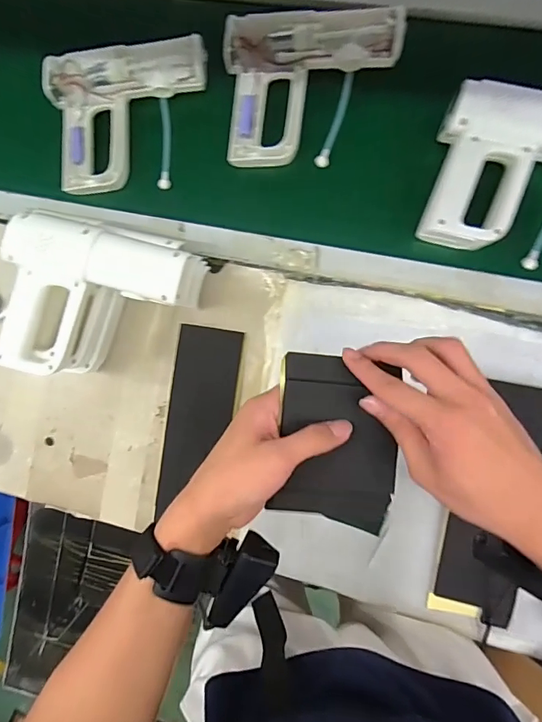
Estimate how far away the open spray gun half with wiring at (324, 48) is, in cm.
57.7
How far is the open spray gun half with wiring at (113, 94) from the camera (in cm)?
61.2
